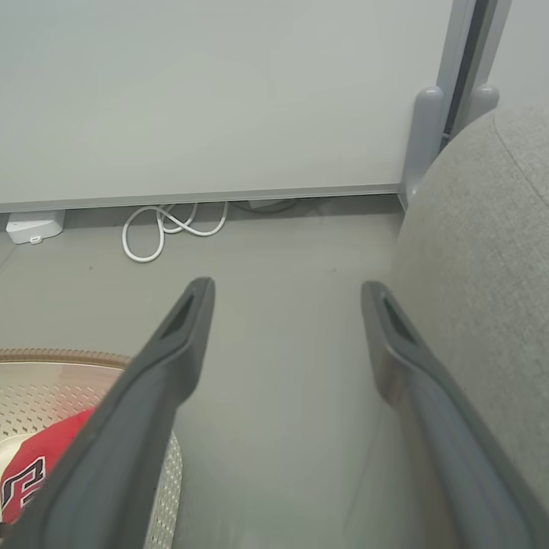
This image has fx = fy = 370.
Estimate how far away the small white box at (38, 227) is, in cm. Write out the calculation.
Physical size ≈ 10.1 cm
Edges: (5, 229), (62, 226)
Apparent size = √((62 − 5)² + (229 − 226)²) = 57 px
Depth = focal length × physical size / apparent size = 370 × 10.1 / 57 = 65.6 cm
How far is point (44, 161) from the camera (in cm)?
60.4
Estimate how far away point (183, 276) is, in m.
0.625
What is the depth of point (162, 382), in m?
0.075
